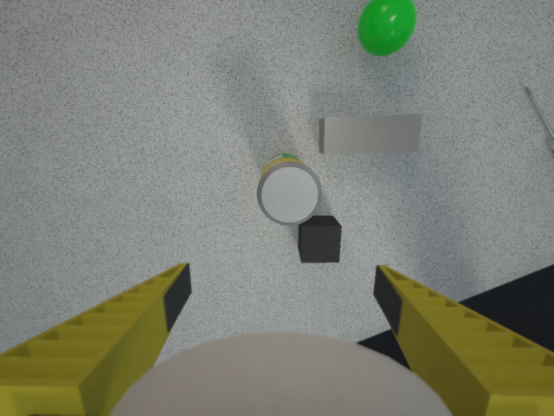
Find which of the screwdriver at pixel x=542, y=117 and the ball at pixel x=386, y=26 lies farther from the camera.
The screwdriver.
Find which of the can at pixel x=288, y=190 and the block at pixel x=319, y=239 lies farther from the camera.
The block.
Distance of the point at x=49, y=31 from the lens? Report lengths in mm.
305 millimetres.
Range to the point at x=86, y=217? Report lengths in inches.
14.1 inches.
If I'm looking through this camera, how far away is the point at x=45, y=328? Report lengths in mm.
398 millimetres.
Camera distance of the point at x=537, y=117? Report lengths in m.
0.336 metres.
